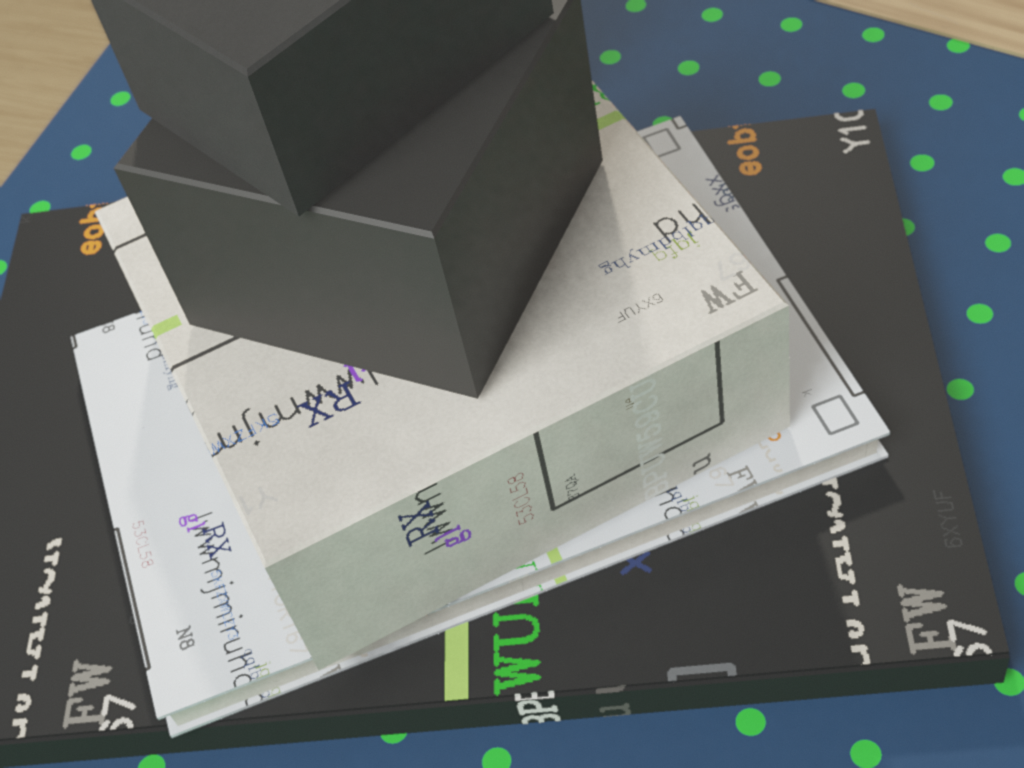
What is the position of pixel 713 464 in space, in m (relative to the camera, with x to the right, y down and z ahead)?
(0.045, 0.018, 0.347)

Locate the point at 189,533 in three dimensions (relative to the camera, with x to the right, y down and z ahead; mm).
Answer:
(-75, 35, 358)

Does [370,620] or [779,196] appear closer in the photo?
[370,620]

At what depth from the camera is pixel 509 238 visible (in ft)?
1.01

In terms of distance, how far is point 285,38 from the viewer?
0.26 metres

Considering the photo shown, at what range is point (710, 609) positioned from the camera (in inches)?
13.29

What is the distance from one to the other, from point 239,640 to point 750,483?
0.12m

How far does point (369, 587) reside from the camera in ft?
1.04

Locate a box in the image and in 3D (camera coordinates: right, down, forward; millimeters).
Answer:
(395, 228), at (-21, -28, 278)

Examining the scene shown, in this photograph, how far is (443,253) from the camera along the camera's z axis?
280mm

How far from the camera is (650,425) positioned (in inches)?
12.77

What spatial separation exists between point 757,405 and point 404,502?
85 mm

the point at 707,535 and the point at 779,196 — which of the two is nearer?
the point at 707,535

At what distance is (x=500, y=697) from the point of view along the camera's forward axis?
0.33m

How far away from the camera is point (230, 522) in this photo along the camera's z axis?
35.9cm

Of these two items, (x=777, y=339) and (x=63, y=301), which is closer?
(x=777, y=339)

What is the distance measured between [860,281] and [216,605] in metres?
0.18

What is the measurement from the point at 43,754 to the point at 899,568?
0.644 ft
